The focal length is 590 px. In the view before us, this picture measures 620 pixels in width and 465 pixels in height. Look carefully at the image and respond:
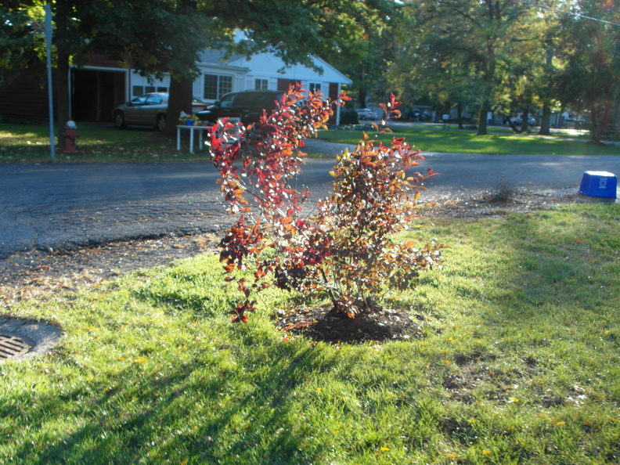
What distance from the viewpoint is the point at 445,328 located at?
14.8ft

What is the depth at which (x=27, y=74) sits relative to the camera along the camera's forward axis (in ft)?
89.7

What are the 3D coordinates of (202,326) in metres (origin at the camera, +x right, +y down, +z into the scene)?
(-0.81, 0.71, 4.45)

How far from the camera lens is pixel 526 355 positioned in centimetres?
396

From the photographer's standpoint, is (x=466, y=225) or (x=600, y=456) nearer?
(x=600, y=456)

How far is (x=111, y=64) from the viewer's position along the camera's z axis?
88.3 ft

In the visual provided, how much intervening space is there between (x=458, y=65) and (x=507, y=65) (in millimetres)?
3067

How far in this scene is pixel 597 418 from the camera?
3172 millimetres

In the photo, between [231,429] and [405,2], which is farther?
[405,2]

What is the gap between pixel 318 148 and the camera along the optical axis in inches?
784

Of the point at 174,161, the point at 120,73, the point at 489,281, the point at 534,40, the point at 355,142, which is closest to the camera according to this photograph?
the point at 489,281

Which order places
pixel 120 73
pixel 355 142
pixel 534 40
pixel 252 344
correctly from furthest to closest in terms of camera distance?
pixel 534 40 > pixel 120 73 > pixel 355 142 > pixel 252 344

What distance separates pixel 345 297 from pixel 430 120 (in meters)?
67.5

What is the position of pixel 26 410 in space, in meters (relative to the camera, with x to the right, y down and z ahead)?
(-1.54, 0.97, 3.22)

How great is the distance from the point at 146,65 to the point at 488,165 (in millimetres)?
10289

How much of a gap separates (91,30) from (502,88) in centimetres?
2846

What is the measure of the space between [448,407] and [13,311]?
11.0 feet

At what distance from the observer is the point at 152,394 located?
3430 millimetres

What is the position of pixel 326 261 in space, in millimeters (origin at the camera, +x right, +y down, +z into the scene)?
(120, 214, 4434)

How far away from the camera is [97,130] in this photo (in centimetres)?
2255

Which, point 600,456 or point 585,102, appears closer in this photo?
point 600,456

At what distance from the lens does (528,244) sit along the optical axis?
7152 mm

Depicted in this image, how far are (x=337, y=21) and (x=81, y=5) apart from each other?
7329mm
